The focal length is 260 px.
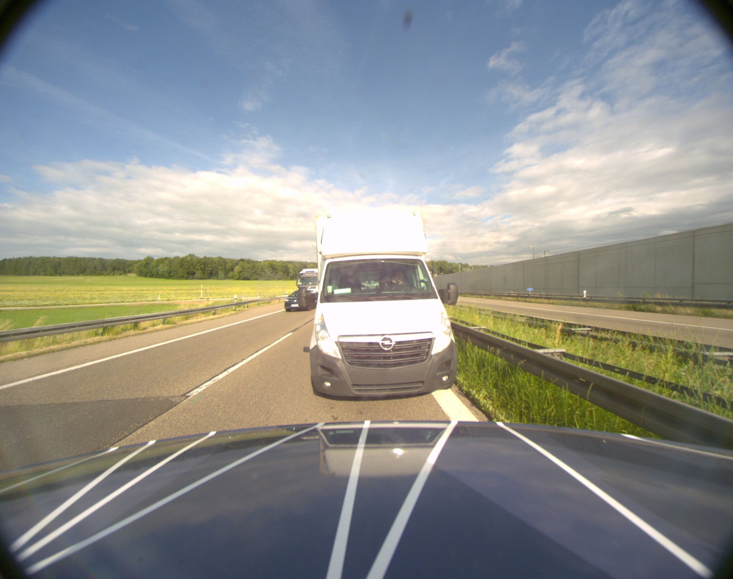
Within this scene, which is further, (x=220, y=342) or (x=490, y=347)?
(x=220, y=342)

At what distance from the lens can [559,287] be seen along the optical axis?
106ft

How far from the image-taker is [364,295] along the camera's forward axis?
468cm

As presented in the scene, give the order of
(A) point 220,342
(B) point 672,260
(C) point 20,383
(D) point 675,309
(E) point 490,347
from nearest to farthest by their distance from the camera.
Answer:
(E) point 490,347 < (C) point 20,383 < (A) point 220,342 < (D) point 675,309 < (B) point 672,260

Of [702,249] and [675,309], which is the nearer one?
[675,309]

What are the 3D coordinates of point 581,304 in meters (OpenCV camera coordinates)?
(18.18, 1.00, 21.86)

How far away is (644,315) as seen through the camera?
15.0 m

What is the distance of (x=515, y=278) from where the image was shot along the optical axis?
41.9m

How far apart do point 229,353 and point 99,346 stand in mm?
5622

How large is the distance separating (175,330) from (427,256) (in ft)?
43.6

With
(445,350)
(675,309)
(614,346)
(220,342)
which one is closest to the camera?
(445,350)

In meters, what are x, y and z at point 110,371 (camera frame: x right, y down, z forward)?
(-5.92, 1.82, 5.93)

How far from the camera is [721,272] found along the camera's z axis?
58.3 feet

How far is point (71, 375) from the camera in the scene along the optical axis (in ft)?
19.1

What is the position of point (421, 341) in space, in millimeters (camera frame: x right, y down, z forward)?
(629, 579, 3011)

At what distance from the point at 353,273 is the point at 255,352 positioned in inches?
177

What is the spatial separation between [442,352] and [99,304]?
63807 millimetres

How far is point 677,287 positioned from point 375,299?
95.9 feet

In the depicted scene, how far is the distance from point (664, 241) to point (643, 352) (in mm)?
26732

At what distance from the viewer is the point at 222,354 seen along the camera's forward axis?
712 cm

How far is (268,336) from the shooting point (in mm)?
9601

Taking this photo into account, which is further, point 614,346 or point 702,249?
point 702,249

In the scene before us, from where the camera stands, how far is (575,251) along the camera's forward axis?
2993 centimetres
